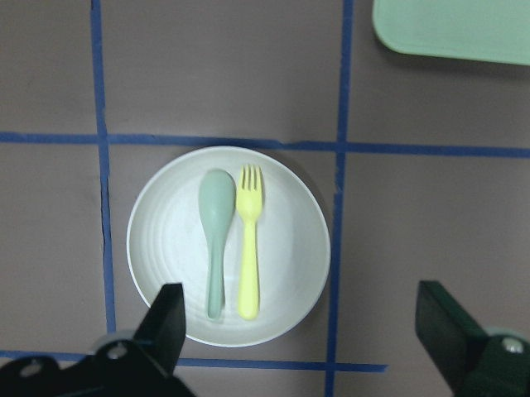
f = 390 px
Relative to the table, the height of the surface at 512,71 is 0.0 inches.
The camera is 15.1 inches above the table.
